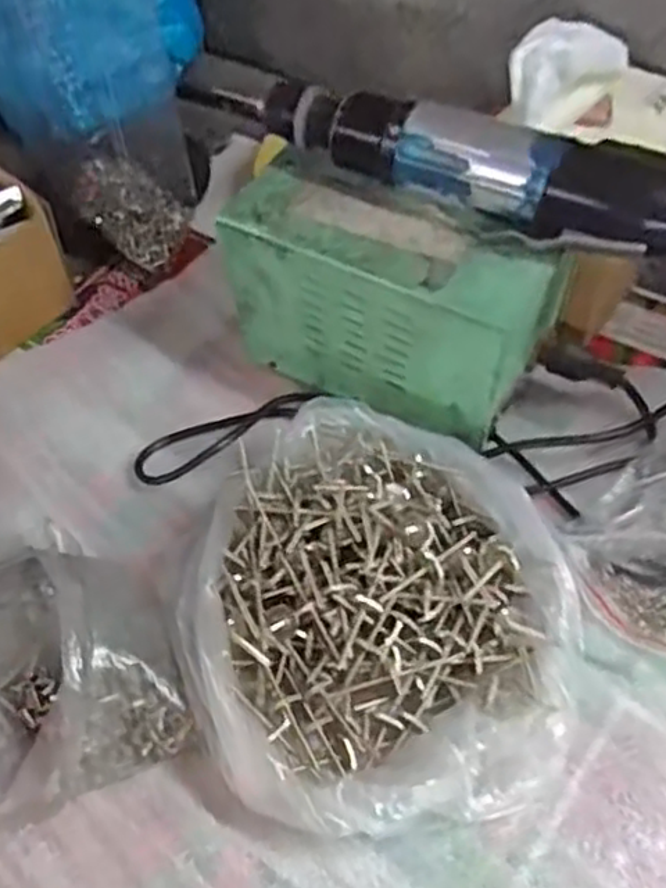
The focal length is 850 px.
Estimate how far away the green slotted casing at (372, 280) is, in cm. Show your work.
Edges: (215, 223), (545, 337)
Real size ≈ 17.9 cm
Apparent size = √((545 − 215)² + (337 − 223)²) = 349 px
Distance = focal length × real size / apparent size = 850 × 17.9 / 349 = 43.6 cm
